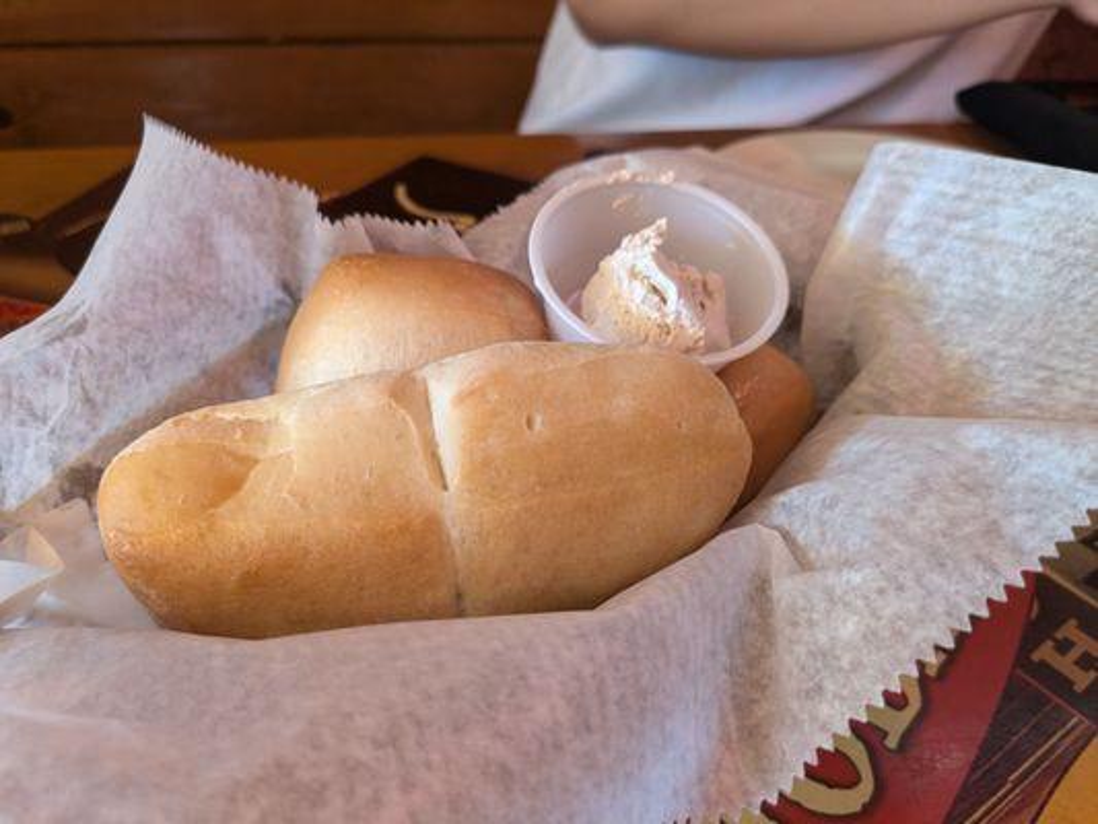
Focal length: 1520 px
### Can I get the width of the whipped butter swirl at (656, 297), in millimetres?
35 mm

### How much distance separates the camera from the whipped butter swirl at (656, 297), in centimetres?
36 cm

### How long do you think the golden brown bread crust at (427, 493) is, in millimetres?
135 mm

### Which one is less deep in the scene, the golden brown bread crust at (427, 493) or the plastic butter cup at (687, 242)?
the golden brown bread crust

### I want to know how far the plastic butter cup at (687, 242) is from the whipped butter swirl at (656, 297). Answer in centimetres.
5 cm

